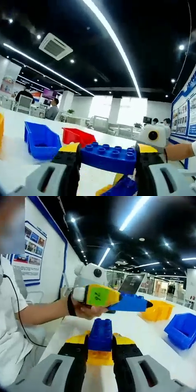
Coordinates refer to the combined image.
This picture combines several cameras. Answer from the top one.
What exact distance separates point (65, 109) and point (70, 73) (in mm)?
2807

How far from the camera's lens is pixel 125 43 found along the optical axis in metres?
1.858

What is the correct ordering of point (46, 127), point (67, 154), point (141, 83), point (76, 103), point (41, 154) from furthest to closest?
point (76, 103), point (141, 83), point (46, 127), point (41, 154), point (67, 154)

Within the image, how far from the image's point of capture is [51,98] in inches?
117.65

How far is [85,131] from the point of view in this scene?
878 millimetres

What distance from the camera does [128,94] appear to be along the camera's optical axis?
487.3 centimetres

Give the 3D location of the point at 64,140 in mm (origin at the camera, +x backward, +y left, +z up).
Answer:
(-388, 181, -217)

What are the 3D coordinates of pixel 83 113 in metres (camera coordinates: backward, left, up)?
(-5.786, 1.028, -1.063)

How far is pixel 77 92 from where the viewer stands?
20.133 ft

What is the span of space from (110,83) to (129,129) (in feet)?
9.580

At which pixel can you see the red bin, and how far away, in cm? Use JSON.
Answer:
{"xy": [78, 136], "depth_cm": 33.9}

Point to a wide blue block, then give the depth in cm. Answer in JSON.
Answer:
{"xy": [109, 156], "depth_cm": 7.5}

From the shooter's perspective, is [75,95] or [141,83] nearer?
[141,83]

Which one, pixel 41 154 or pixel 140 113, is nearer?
pixel 41 154

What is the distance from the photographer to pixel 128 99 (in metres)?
4.973

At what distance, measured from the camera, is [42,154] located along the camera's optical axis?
0.547 ft

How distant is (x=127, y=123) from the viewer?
4.455 metres

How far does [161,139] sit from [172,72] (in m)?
3.302

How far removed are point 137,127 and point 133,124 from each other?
1376 mm

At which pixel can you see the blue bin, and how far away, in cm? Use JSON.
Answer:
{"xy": [42, 141], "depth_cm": 28.6}
